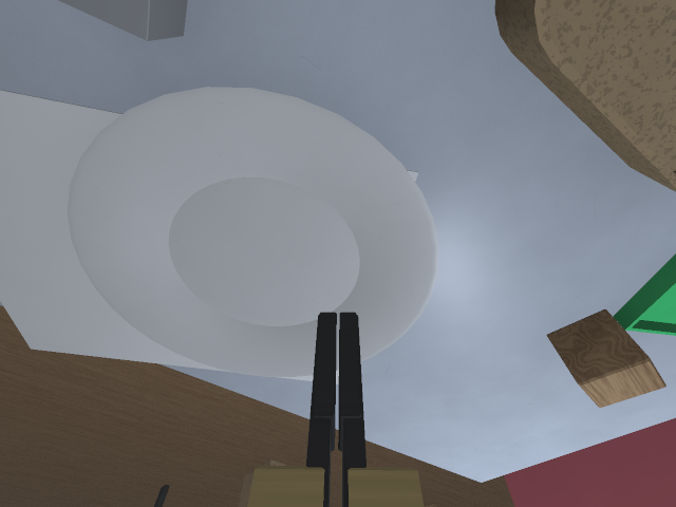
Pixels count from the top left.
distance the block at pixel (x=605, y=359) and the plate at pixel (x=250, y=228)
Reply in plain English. Somewhere around 0.237 m.
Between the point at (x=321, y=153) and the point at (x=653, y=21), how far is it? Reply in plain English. I get 0.137 m.
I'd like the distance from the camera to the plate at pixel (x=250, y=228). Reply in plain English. Its depth is about 0.178 m.
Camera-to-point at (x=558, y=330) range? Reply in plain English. 0.234 m from the camera.
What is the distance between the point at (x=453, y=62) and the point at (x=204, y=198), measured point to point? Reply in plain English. Around 0.133 m, point to point.
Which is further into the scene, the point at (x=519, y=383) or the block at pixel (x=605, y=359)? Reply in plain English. The point at (x=519, y=383) is the farther one.
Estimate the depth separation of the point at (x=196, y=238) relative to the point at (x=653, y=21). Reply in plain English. The point at (x=196, y=238) is farther by 0.060 m.
